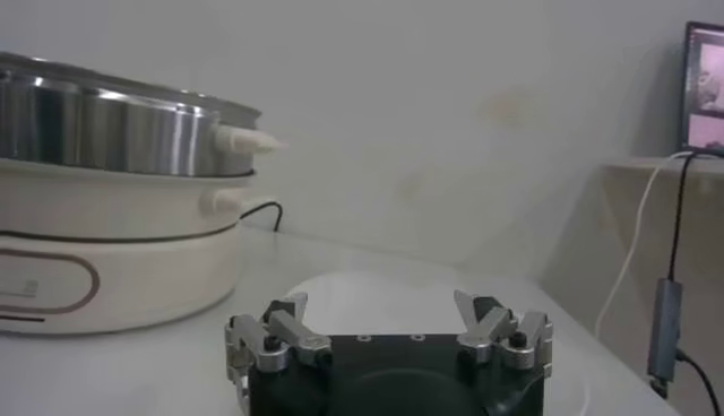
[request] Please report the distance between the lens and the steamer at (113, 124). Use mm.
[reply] Somewhere near 290mm.
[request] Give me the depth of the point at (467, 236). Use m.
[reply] I'd estimate 0.755m.
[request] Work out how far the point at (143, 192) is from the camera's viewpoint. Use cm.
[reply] Roughly 31.1cm from the viewpoint.
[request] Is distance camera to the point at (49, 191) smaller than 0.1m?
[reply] No.
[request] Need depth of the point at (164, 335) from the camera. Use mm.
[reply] The point at (164, 335) sits about 347mm away.
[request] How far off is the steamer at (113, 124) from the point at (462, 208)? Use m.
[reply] Roughly 0.606m.
